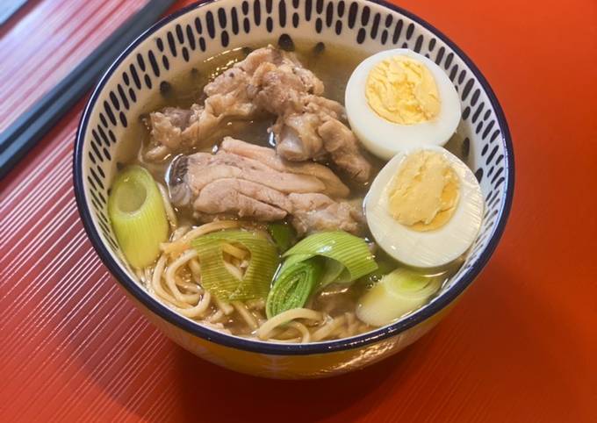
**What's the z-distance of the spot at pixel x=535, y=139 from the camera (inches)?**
It's roughly 16.6 in from the lens.

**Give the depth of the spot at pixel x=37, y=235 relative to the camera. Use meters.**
The camera is 0.388 m from the spot at pixel x=37, y=235.

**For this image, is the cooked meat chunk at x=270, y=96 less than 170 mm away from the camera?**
no

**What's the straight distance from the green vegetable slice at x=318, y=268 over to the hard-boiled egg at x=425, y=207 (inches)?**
My estimate is 1.8 in.

